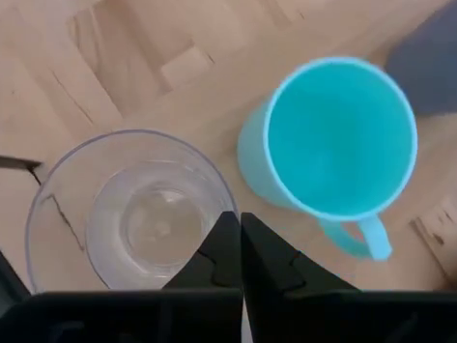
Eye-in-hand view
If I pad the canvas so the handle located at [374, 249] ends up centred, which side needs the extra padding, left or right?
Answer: right
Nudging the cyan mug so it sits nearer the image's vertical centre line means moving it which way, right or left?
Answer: left
